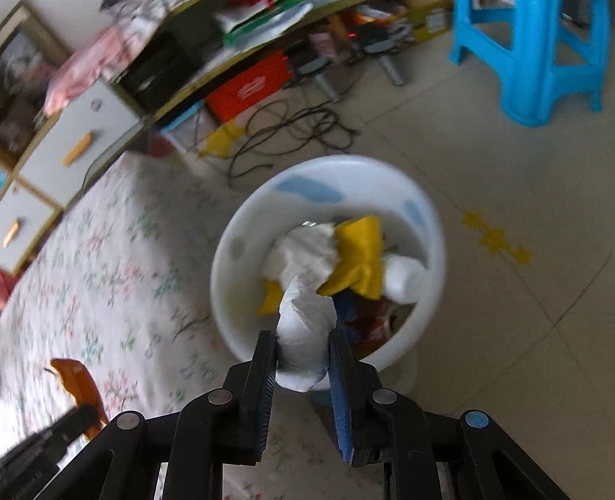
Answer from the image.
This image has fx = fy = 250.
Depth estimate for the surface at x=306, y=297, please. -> About 0.12 meters from the camera.
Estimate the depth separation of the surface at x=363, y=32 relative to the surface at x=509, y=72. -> Roughly 0.19 meters farther from the camera.
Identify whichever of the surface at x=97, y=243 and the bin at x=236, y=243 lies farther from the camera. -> The surface at x=97, y=243 is further.
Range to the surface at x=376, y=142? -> I'd estimate 0.63 meters.
